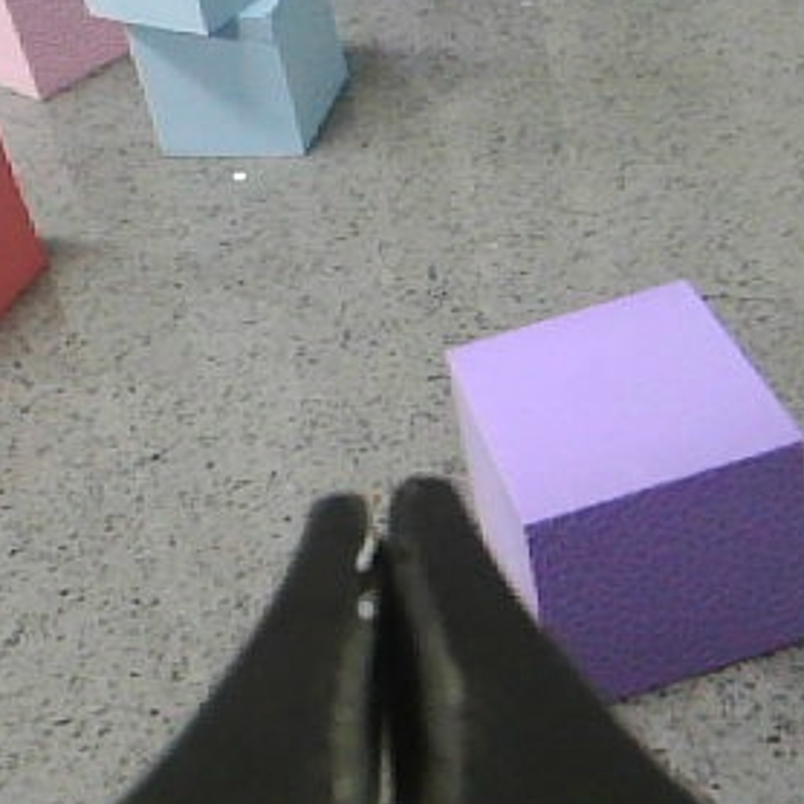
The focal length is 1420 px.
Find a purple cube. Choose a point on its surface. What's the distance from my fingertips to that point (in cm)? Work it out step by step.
Where the fingertips would meet: at (409, 597), depth: about 11.7 cm
Purple cube: at (640, 478), depth: about 28.9 cm
Forward = object depth - fingertip depth = 28.9 - 11.7 = 17.2 cm
Right of the fingertips: about 5.1 cm
Down from the fingertips: about 2.3 cm
Distance = sqrt(forward^2 + right^2 + down^2) = sqrt(17.2^2 + 5.1^2 + 2.3^2) = 18.1 cm
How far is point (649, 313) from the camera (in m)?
0.331
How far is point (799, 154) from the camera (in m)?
0.481
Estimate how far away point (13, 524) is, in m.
0.400
